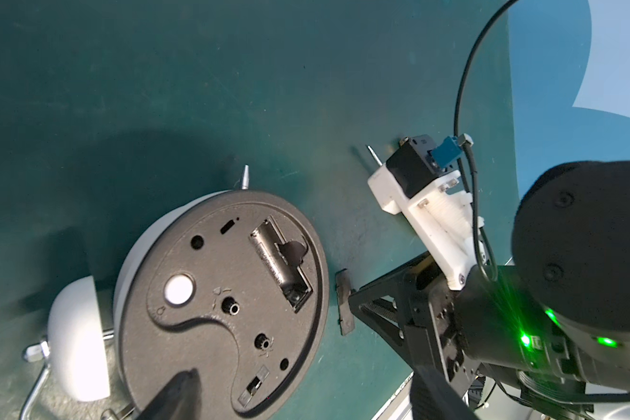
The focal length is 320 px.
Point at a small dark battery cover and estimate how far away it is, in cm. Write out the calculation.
Position in the image: (344, 301)
Opposite edges: (341, 269), (349, 333)
Apparent span = √((349 - 341)² + (333 - 269)²) = 64 px
Real span ≈ 5.6 cm
Distance from the camera = focal length × real span / apparent span = 320 × 5.6 / 64 = 28.0 cm
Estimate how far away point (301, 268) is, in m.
0.180
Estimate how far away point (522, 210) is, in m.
0.132
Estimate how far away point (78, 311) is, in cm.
12.0
